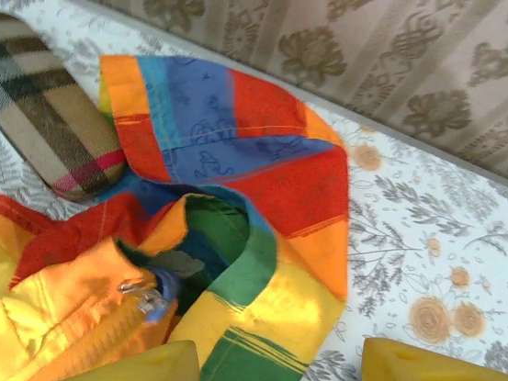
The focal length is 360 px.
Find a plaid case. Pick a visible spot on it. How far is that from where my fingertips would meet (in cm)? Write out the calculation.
Where the fingertips would meet: pixel (281, 356), depth ≈ 9.3 cm
Plaid case: pixel (44, 100), depth ≈ 24.3 cm
Forward = object depth − fingertip depth = 24.3 − 9.3 = 15.0 cm
Right of the fingertips ≈ -16.0 cm
Down from the fingertips ≈ -11.7 cm
Total distance = √(forward² + right² + down²) = √(15.0² + (-16.0)² + (-11.7)²) = 24.9 cm
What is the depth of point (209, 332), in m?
0.212
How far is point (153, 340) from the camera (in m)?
0.170
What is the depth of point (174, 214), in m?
0.211
